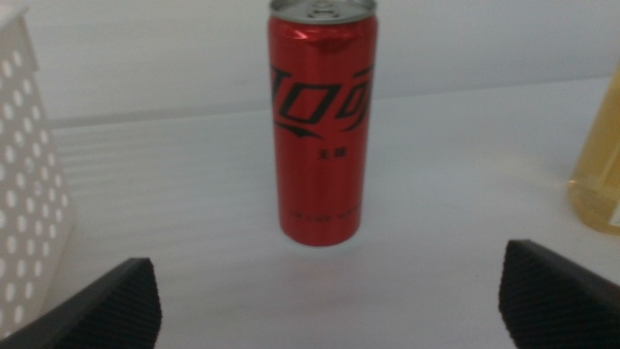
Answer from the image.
How far away along the pointing direction is the red can from the gripper fingertips, in inches? Answer: about 4.6 inches
